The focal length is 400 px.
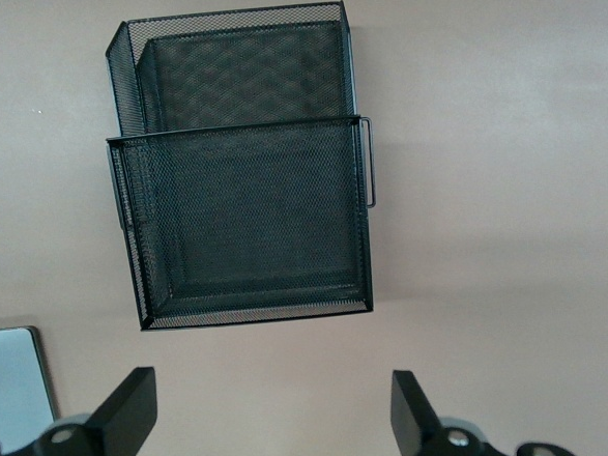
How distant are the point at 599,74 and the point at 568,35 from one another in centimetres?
6.5

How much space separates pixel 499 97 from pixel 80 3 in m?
0.55

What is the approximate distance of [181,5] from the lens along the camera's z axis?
1.662ft

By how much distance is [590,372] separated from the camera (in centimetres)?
58.7

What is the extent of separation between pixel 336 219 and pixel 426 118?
7.00 inches

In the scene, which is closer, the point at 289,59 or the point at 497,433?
the point at 289,59

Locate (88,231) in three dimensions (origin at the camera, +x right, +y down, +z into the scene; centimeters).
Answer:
(-30.0, 0.5, 55.5)

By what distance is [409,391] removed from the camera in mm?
130

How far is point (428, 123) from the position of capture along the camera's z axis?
53.0 cm

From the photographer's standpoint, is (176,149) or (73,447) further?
(176,149)

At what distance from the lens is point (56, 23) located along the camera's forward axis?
0.51 metres

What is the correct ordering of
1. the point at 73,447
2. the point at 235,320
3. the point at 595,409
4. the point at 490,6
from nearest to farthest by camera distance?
1. the point at 73,447
2. the point at 235,320
3. the point at 490,6
4. the point at 595,409

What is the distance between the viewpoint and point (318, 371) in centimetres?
58.9

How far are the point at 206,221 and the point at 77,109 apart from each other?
0.734 ft

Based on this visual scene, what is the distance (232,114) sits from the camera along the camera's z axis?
0.53 metres

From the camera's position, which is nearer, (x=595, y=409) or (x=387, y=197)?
(x=387, y=197)

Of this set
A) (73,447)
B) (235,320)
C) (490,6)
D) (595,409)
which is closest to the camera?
(73,447)

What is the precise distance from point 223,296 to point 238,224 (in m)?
0.10

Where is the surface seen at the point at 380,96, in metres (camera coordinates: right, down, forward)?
(0.100, -0.171, 0.524)

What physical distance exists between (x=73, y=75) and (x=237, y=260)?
323 millimetres

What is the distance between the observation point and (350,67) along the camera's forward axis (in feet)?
1.39

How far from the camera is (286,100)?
52.5cm

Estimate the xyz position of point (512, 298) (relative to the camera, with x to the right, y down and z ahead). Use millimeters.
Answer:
(298, 102, 569)
